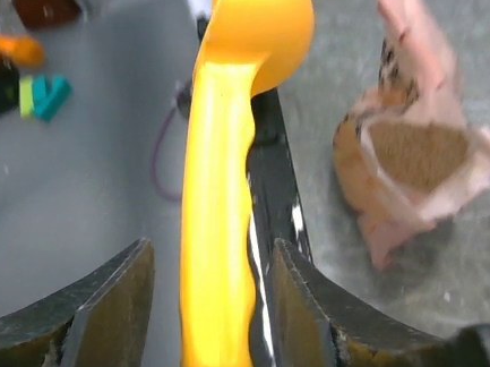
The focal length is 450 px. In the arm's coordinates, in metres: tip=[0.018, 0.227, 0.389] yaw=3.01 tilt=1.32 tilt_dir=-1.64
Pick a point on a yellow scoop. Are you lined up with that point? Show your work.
Yellow scoop: at (258, 36)
Where the gripper would land if lowered straight down: (212, 248)
Offset right in the picture ≈ 0.021 m
Offset up in the picture ≈ 0.075 m
Picture right, in the arm's axes = (cos(yaw), sin(yaw)) = (cos(3.01), sin(3.01)) = (-0.991, 0.131)
Picture up, in the arm's axes = (-sin(yaw), cos(yaw)) = (-0.131, -0.991)
Move = offset right * picture right + offset up * picture up = 0.021 * (-0.991, 0.131) + 0.075 * (-0.131, -0.991) = (-0.031, -0.072) m
New position = tip + move = (0.018, 0.227) + (-0.031, -0.072) = (-0.013, 0.155) m
Distance to move = sqrt((-0.031)^2 + (-0.072)^2) = 0.078 m
Lined up (within 0.02 m)? 0.078 >= 0.02, so no
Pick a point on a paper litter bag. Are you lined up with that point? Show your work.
Paper litter bag: at (412, 162)
Where the gripper would land if lowered straight down: (212, 248)
Offset right in the picture ≈ 0.115 m
Offset up in the picture ≈ 0.159 m
Picture right, in the arm's axes = (cos(yaw), sin(yaw)) = (cos(3.01), sin(3.01)) = (-0.991, 0.131)
Picture up, in the arm's axes = (-sin(yaw), cos(yaw)) = (-0.131, -0.991)
Move = offset right * picture right + offset up * picture up = 0.115 * (-0.991, 0.131) + 0.159 * (-0.131, -0.991) = (-0.135, -0.143) m
New position = tip + move = (0.018, 0.227) + (-0.135, -0.143) = (-0.117, 0.084) m
Distance to move = sqrt((-0.135)^2 + (-0.143)^2) = 0.197 m
Lined up (within 0.02 m)? 0.197 >= 0.02, so no
